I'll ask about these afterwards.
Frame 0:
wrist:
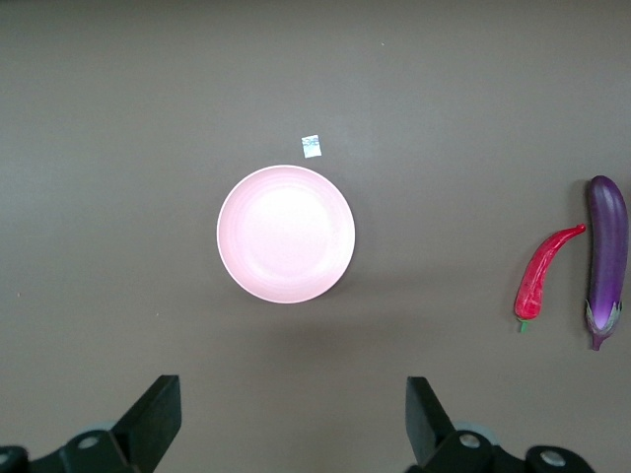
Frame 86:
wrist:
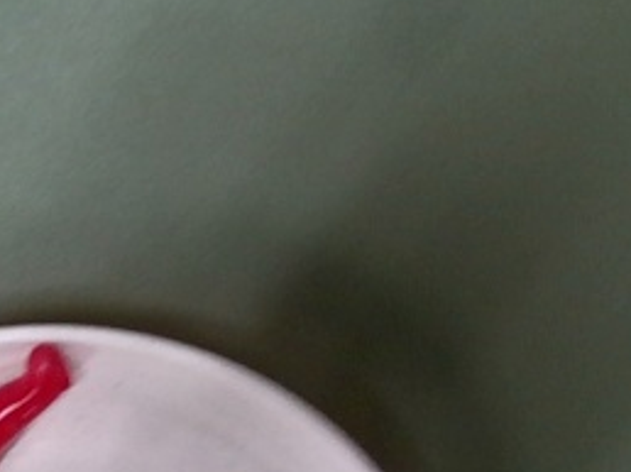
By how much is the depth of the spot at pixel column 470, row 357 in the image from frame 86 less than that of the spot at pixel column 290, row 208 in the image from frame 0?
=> 12.2 inches
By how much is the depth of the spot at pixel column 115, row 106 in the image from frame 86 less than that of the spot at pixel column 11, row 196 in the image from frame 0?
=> 13.9 inches
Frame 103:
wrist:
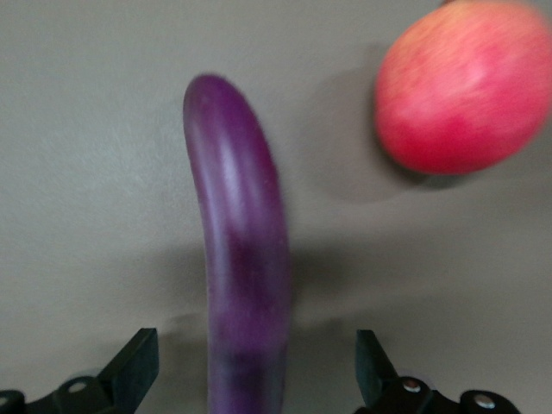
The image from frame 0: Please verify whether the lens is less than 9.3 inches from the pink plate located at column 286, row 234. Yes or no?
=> no
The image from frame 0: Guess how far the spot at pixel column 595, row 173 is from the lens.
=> about 21.3 inches
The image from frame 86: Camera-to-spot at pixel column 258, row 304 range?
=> about 9.5 inches
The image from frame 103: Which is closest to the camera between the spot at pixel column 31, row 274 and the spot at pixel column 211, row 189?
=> the spot at pixel column 211, row 189
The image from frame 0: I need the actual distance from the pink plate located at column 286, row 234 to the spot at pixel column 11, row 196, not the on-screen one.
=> about 16.9 inches
